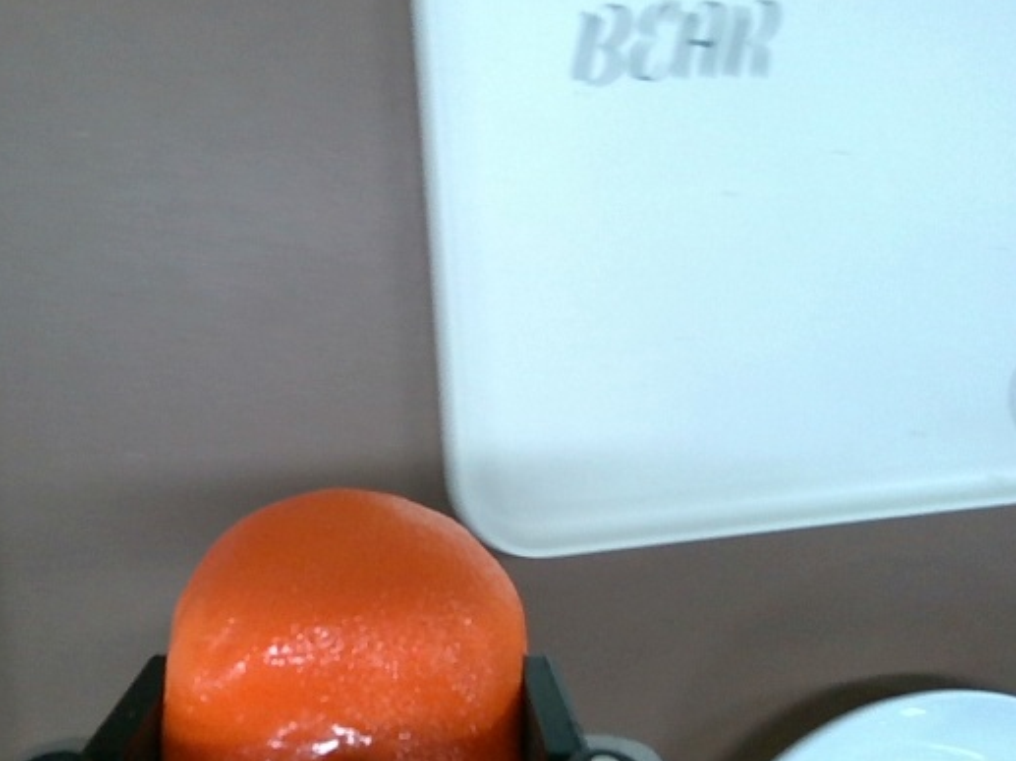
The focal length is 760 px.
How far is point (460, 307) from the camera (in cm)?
28.8
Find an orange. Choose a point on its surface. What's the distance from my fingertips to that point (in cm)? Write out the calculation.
Where the fingertips would meet: at (349, 687), depth ≈ 16.4 cm
Orange: at (348, 645), depth ≈ 12.3 cm
Ahead = object depth − fingertip depth = 12.3 − 16.4 = -4.1 cm
Right of the fingertips ≈ 0.2 cm
Down from the fingertips ≈ -2.2 cm
Distance = √(ahead² + right² + down²) = √((-4.1)² + 0.2² + (-2.2)²) = 4.7 cm
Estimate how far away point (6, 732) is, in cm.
28.3
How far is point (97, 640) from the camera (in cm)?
28.5
